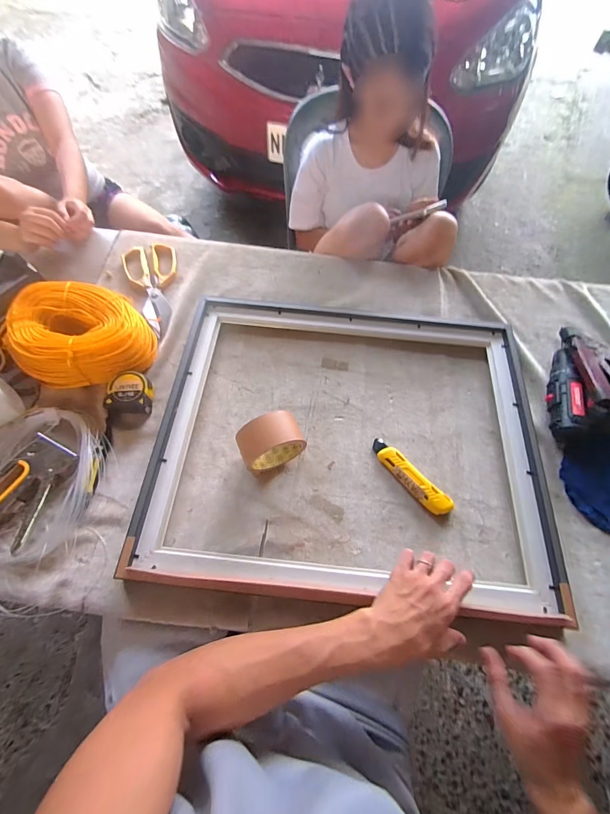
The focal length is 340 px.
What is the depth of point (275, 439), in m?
0.476
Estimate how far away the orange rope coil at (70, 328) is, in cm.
57.6
